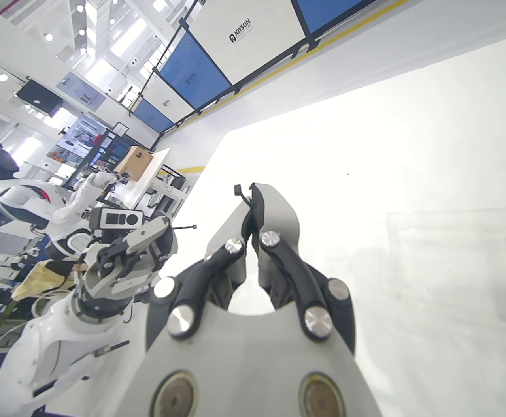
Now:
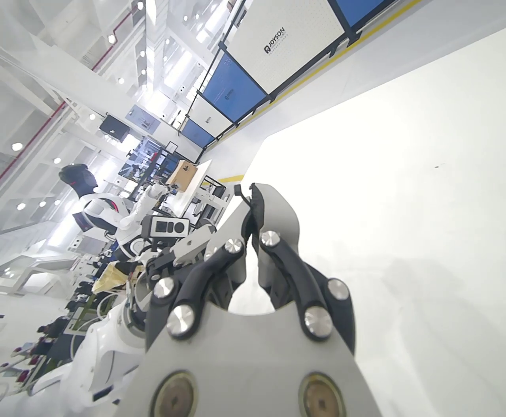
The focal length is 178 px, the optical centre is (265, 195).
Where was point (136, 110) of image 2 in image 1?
[72, 79]
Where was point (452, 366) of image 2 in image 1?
hidden
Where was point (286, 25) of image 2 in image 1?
[251, 17]
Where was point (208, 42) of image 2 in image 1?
[167, 13]
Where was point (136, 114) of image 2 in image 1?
[72, 84]
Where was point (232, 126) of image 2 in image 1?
[193, 113]
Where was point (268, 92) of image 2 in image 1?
[232, 83]
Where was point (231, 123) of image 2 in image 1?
[192, 109]
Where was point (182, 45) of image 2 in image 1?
[135, 9]
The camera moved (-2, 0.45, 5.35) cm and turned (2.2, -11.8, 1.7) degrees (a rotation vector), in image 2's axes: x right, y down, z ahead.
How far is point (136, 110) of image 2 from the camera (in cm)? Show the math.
Same point in image 1: (72, 79)
Lens distortion: small
With the camera's turn undone = (72, 79) rotated by (-2.2, 11.8, -1.7) degrees = (138, 111)
Parallax in x = 138 - 136 = 2 px, too small to triangulate
Estimated depth ≈ 419.1 cm
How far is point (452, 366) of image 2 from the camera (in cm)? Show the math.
Same point in image 1: hidden, so can't triangulate
Estimated depth ≈ 14.9 cm
